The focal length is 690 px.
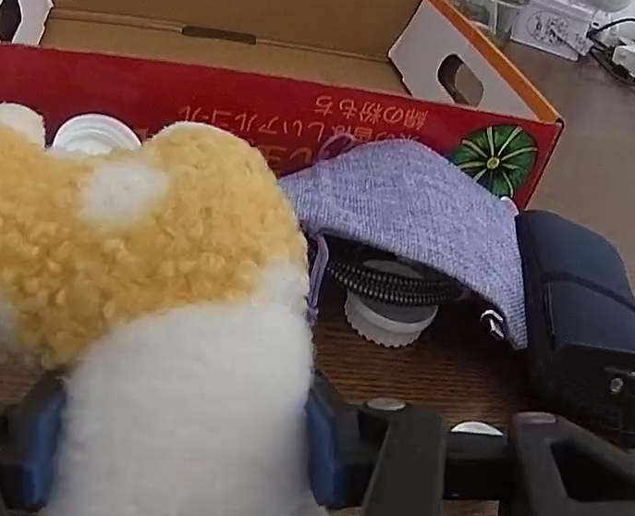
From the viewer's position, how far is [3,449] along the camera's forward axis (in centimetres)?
9.3

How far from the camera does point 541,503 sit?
3.15 inches

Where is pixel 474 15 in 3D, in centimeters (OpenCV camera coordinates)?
(18.0, -25.9, 71.2)

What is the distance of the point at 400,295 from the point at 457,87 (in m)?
0.24

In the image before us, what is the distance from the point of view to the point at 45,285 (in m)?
0.12

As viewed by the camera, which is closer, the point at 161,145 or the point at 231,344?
the point at 231,344

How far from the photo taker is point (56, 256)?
0.13 metres

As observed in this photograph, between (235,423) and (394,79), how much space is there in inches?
18.41

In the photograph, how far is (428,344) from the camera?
1.006 feet

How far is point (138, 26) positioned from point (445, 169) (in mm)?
295

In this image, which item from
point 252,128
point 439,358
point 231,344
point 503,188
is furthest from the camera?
point 503,188

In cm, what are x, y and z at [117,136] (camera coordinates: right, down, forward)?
(-8.4, -5.1, 28.0)

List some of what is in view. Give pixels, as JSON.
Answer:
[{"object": "open red cardboard box", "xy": [238, 115]}]

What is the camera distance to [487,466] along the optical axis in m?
0.10

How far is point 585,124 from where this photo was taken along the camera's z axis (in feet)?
1.97

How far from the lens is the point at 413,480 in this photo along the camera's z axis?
84 millimetres

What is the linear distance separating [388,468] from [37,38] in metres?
0.43

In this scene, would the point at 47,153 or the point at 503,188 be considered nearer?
the point at 47,153
